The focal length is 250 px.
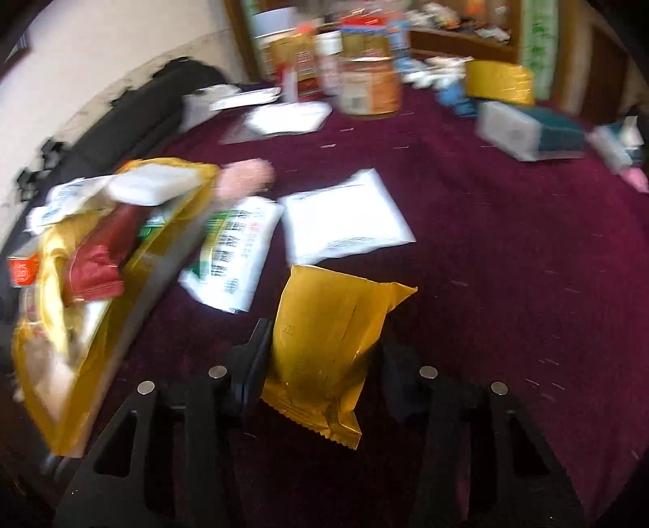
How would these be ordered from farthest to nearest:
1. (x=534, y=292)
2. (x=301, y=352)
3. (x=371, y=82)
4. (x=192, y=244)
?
1. (x=371, y=82)
2. (x=192, y=244)
3. (x=534, y=292)
4. (x=301, y=352)

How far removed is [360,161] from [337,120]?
10.1 cm

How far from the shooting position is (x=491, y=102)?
192 millimetres

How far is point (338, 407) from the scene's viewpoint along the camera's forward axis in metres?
0.090

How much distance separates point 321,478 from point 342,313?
0.089m

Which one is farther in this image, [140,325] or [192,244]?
[192,244]

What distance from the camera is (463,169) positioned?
7.60 inches

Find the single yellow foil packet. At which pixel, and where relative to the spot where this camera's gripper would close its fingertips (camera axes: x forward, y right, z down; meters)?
[329, 349], offset (-0.039, 0.002, -0.005)

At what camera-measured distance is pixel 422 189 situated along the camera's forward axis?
0.608 feet

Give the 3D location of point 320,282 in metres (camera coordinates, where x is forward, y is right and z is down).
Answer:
(0.102, 0.000, 0.007)

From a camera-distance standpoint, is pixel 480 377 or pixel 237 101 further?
pixel 237 101

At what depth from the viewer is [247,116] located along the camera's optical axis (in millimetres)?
318

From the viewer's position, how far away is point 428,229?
0.163 meters

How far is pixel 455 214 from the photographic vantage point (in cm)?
16.6

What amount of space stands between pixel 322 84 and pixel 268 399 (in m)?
0.393

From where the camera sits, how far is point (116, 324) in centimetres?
12.6

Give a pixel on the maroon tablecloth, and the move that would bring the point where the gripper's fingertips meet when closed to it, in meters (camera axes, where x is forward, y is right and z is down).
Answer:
[507, 264], offset (0.008, 0.127, -0.037)

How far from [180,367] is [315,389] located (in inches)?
3.96

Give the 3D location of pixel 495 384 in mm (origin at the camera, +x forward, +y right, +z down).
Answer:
(62, 59, 40)
